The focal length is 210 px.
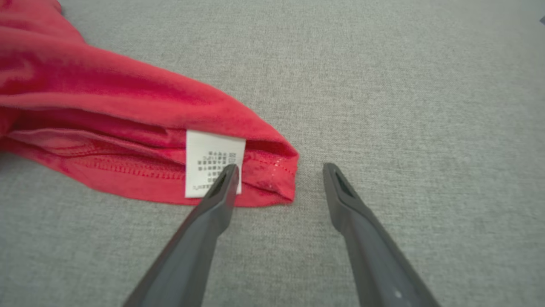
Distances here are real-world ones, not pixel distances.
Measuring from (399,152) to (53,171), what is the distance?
19.1cm

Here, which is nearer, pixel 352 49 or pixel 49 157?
pixel 49 157

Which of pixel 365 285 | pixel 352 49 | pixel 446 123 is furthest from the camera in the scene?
pixel 352 49

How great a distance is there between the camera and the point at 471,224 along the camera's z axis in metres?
0.096

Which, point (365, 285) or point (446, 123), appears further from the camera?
point (446, 123)

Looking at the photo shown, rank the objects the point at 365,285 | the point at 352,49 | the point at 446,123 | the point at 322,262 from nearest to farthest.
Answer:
the point at 365,285
the point at 322,262
the point at 446,123
the point at 352,49

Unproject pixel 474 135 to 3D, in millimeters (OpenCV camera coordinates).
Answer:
(120, -11, 121)

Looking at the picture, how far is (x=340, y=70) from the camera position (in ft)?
0.490

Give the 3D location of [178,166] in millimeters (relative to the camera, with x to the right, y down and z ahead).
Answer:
(-48, 7, 107)

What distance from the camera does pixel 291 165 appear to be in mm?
106

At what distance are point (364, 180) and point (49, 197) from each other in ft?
0.534

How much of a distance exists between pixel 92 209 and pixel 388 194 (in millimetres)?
146

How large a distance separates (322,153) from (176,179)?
7.7 cm

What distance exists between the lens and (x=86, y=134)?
4.09 inches

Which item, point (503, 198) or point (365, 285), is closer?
point (365, 285)

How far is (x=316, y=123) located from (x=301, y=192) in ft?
0.143

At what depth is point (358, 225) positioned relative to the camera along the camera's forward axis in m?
0.072

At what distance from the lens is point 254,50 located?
161 mm

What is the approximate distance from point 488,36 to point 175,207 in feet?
0.975

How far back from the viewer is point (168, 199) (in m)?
0.102

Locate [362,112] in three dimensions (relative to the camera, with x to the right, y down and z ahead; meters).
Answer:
(0.055, -0.025, 0.129)

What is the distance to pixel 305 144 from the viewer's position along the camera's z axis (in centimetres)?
11.7

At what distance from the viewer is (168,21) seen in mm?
187
